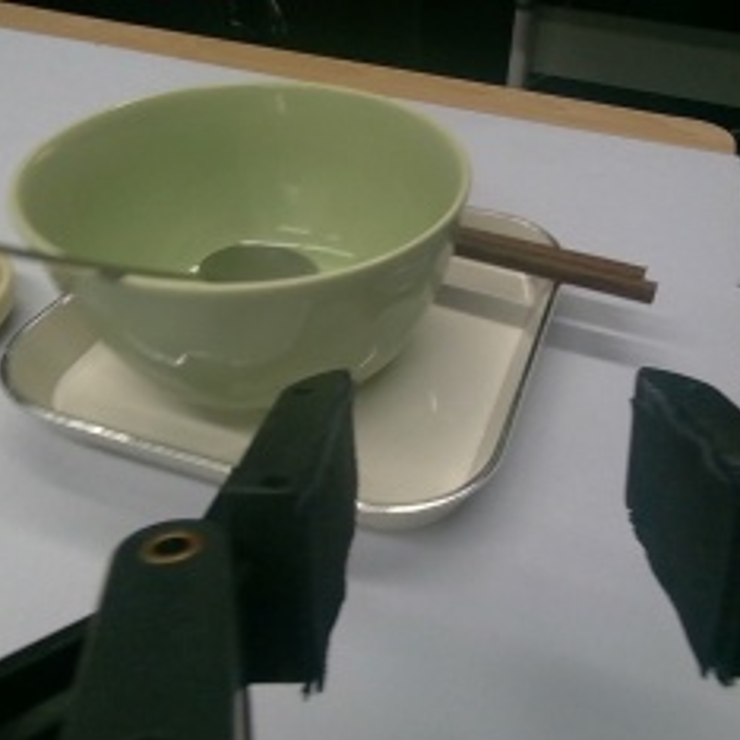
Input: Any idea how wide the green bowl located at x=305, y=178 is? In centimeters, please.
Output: About 9.9 centimeters.
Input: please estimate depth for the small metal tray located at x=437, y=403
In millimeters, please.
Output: About 220 millimeters.
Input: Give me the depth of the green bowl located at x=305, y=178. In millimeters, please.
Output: About 246 millimeters.
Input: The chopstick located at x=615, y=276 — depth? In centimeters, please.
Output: About 23.3 centimeters.
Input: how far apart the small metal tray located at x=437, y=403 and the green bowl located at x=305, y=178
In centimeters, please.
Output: About 9.6 centimeters.
